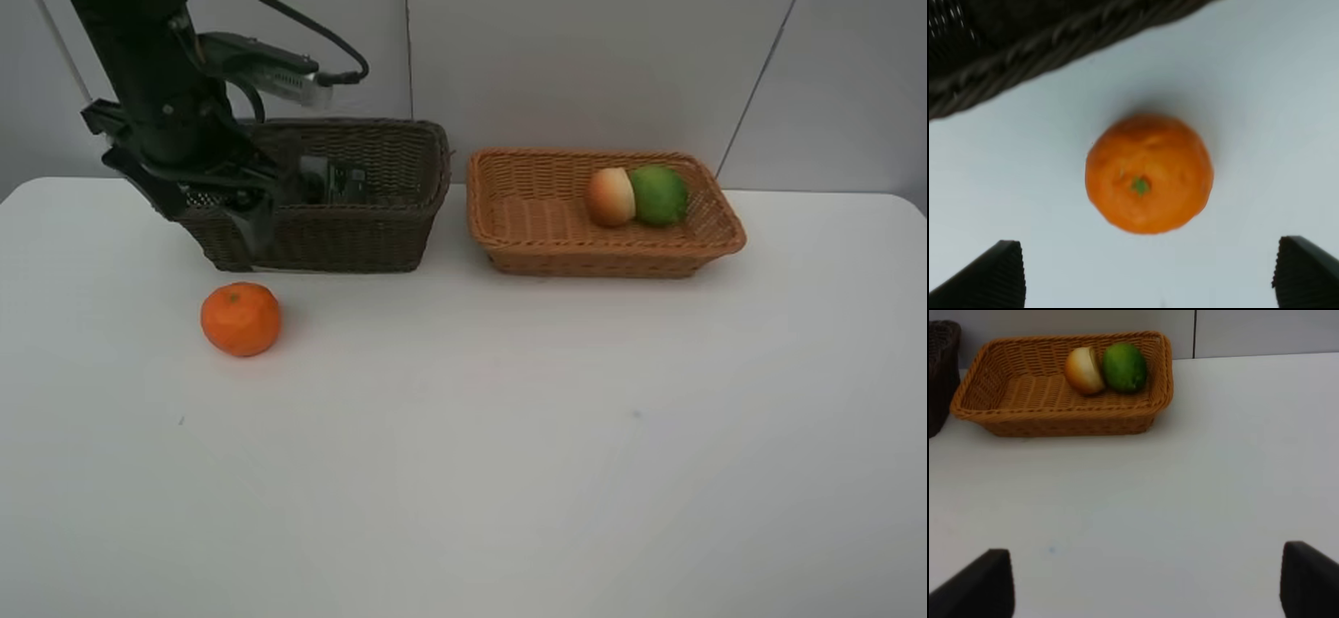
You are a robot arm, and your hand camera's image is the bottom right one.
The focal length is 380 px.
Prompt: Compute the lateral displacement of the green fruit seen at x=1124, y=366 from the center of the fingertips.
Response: left 14 millimeters

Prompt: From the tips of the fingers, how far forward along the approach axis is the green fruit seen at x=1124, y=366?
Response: 435 millimeters

